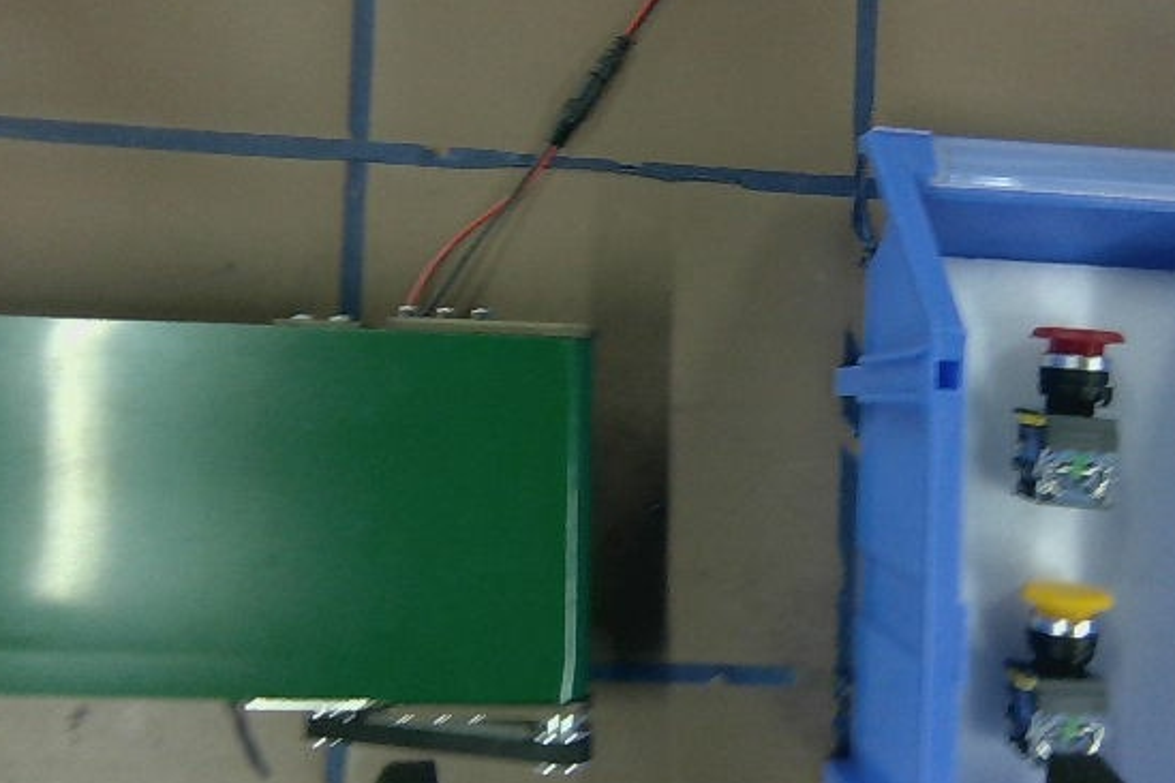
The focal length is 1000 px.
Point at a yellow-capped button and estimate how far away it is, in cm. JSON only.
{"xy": [1071, 602], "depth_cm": 42.5}
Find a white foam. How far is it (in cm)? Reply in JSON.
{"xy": [1165, 548], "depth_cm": 46.1}
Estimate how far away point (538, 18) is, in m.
0.46
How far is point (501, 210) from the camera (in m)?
0.46
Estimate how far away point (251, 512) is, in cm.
39.2
